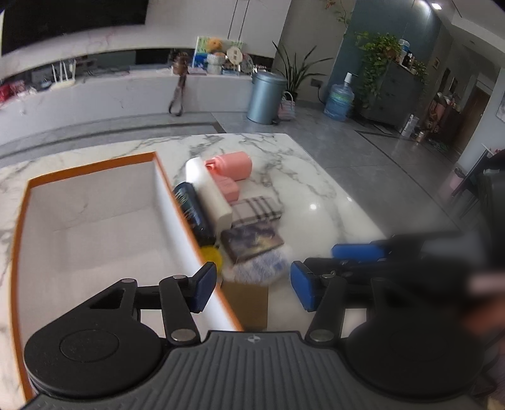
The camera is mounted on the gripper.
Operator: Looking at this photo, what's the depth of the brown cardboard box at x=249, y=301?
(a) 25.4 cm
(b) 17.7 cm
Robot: (a) 25.4 cm
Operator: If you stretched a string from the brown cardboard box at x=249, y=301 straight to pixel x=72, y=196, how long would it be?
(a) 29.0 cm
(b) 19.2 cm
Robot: (a) 29.0 cm
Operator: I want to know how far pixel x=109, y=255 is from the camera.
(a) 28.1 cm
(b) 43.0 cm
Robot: (a) 28.1 cm
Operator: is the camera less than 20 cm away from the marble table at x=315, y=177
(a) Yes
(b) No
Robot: (b) No
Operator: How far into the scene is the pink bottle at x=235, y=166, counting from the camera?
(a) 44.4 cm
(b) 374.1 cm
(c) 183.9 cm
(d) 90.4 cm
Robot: (a) 44.4 cm
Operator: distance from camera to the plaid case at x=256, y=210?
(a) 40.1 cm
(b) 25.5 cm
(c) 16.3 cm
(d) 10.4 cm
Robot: (a) 40.1 cm
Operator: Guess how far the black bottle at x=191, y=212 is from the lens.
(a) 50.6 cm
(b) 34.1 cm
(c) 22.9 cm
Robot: (b) 34.1 cm
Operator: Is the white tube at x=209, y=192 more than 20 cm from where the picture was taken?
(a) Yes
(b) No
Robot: (a) Yes
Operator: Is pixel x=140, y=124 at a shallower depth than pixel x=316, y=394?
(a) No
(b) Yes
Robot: (a) No
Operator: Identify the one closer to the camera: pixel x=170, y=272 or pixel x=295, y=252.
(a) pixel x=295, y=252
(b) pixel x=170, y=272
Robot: (b) pixel x=170, y=272
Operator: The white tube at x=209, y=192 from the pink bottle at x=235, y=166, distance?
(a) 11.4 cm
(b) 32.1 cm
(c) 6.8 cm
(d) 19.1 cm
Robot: (a) 11.4 cm
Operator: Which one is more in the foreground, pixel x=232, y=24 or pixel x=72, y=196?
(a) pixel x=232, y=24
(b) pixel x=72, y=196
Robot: (b) pixel x=72, y=196
